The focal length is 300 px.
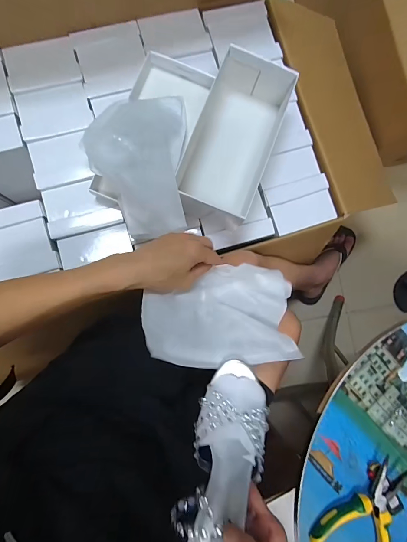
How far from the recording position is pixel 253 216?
620 mm

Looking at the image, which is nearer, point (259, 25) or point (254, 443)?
point (254, 443)

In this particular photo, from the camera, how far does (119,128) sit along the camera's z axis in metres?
0.52

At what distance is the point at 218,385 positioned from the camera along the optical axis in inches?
15.19

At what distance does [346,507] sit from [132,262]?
0.42 m

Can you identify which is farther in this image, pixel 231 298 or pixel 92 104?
pixel 92 104

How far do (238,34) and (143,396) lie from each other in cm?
76.0

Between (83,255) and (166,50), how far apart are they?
464 mm

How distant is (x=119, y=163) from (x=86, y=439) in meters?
0.40

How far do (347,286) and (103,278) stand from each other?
89.1cm

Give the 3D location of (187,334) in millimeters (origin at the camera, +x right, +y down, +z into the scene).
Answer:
(-21, 84, 403)

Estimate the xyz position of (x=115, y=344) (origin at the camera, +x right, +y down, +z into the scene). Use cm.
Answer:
(-15.8, 13.2, 54.5)

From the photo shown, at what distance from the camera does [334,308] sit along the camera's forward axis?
0.92m

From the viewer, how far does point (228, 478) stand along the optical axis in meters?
0.35

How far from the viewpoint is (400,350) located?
1.421ft

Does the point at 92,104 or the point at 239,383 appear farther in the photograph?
the point at 92,104

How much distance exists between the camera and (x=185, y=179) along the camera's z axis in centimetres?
59.3

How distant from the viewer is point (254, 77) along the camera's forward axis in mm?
584

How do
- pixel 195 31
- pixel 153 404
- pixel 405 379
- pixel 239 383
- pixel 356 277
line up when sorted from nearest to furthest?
pixel 239 383 < pixel 405 379 < pixel 153 404 < pixel 195 31 < pixel 356 277

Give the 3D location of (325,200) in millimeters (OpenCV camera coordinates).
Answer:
(258, -148, 641)

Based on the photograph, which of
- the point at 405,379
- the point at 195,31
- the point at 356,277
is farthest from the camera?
the point at 356,277

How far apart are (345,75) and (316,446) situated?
850mm

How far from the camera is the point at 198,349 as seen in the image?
39.9cm
